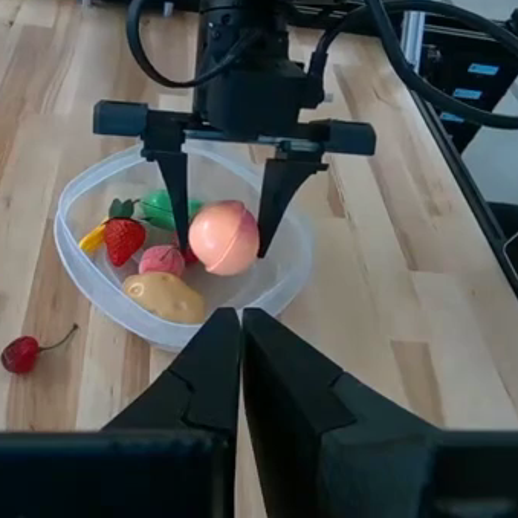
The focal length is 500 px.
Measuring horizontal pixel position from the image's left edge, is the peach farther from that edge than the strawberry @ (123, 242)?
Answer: yes
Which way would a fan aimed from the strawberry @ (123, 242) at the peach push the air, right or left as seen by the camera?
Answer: right
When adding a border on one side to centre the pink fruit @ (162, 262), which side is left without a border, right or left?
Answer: right
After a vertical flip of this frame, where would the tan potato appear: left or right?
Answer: left
